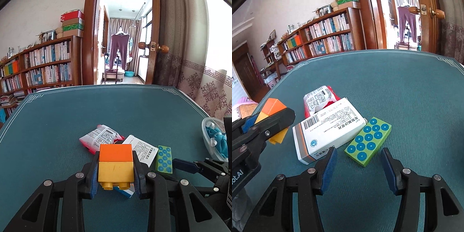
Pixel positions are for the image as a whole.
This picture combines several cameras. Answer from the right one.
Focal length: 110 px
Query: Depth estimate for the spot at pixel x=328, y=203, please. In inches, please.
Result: 3.8 inches.
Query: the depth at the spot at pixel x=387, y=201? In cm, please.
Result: 8.3 centimetres.
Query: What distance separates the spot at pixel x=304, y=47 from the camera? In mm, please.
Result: 1285 millimetres.
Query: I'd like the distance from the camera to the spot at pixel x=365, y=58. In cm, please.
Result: 33.0 centimetres.
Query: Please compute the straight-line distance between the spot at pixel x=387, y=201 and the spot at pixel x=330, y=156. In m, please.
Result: 0.076 metres.
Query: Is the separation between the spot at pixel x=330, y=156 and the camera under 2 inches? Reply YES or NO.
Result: NO.
